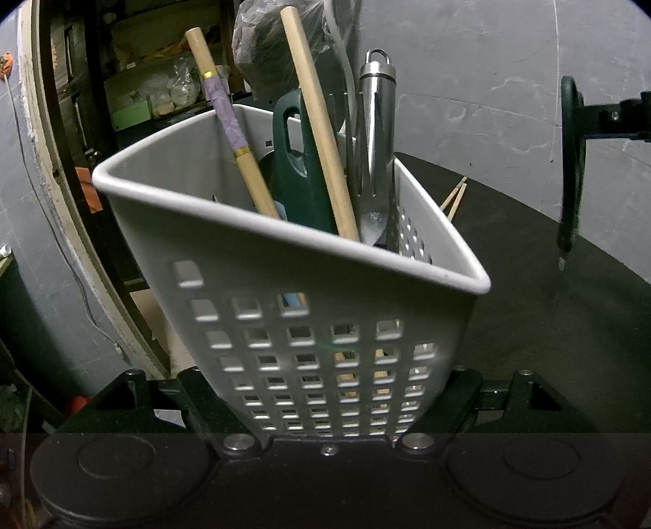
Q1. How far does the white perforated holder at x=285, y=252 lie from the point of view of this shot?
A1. Estimated at 5.4 centimetres.

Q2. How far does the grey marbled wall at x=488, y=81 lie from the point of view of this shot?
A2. Estimated at 36.9 centimetres.

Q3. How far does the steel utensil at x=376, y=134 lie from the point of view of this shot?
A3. Estimated at 12.4 centimetres.

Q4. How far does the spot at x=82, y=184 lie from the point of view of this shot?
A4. Estimated at 108.9 centimetres.

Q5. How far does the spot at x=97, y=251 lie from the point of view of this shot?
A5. Estimated at 72.5 centimetres.

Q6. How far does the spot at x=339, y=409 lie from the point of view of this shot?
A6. Estimated at 9.2 centimetres.

